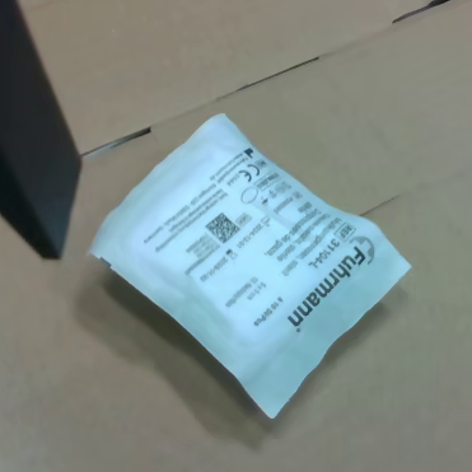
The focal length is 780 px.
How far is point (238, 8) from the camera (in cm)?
34.1
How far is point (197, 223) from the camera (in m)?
0.246
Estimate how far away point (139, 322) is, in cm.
25.9
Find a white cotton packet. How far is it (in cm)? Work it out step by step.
Location: (267, 271)
Endpoints: (155, 166), (338, 335)
Span in the image = sqrt((338 - 155)**2 + (335 - 166)**2) = 249 px
True span ~ 8.1 cm
Depth = focal length * true span / span in the image = 780 * 8.1 / 249 = 25.4 cm
